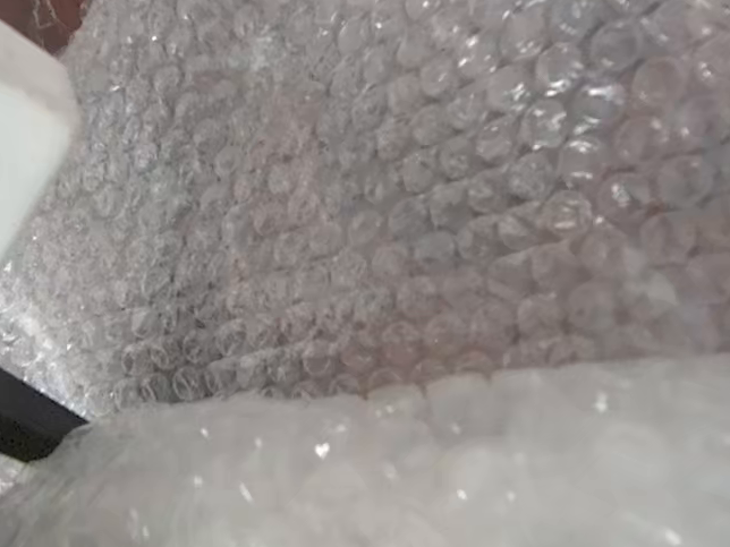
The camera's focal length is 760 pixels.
Can you tell how far point [14, 124] is from the camera?

In camera coordinates, point [14, 124] has a depth of 3.0 inches.

distance from camera to point [256, 222]?

The camera is separated from point [256, 222] by 8.1 inches.

depth check: point [545, 310] vs point [102, 239], which is farther

Between point [545, 310] and point [102, 239], the more distant from the lens is point [102, 239].

Depth of point [139, 366] from the viewer?

Point [139, 366] has a depth from the camera of 8.6 inches.

is the camera less than 4 inches away from point [232, 155]
Yes or no?

no

Please tell me the depth of point [347, 14] as seen from the camera.

Seen from the camera, point [347, 14] lies at a depth of 8.0 inches.

